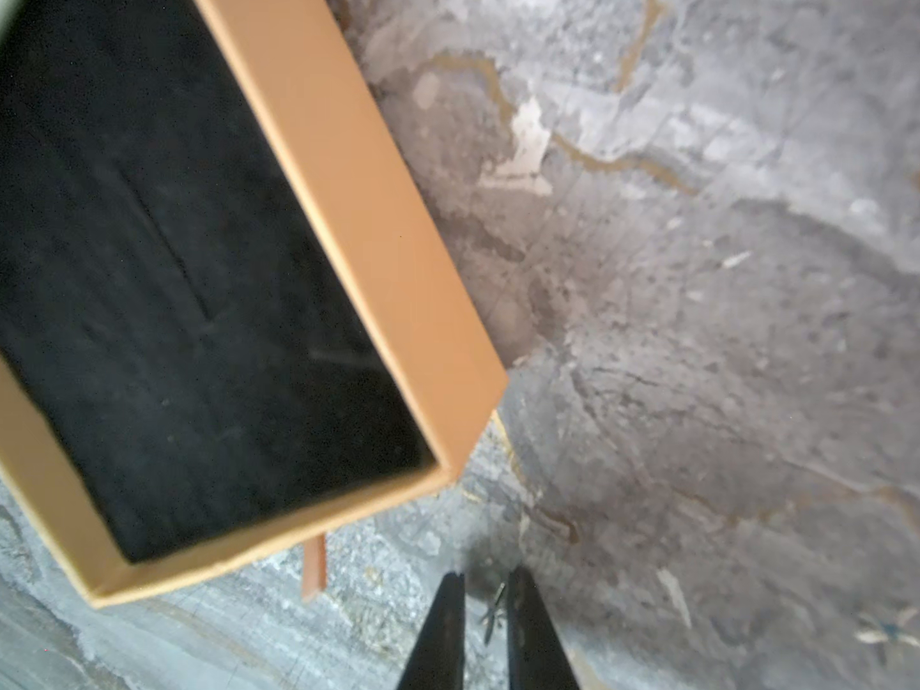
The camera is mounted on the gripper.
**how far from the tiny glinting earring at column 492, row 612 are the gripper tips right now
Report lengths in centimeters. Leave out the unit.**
0.9

